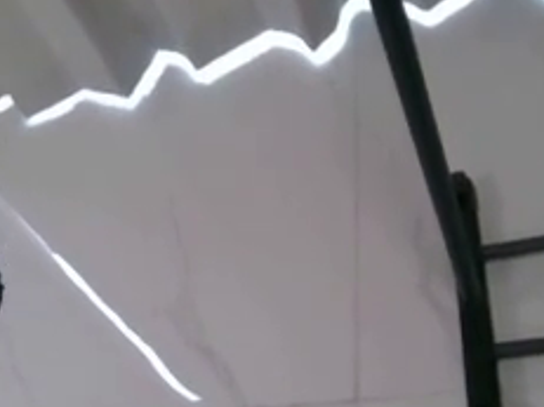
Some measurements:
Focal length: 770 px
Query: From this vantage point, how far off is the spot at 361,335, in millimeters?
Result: 941 millimeters.
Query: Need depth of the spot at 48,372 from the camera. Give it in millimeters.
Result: 1064 millimeters.
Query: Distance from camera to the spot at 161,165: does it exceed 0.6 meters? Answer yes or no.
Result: Yes.
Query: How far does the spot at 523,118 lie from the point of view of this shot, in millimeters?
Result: 1074 millimeters.
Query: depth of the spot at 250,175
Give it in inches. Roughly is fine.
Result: 46 inches.
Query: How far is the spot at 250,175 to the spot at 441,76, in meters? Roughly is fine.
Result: 0.32 meters.
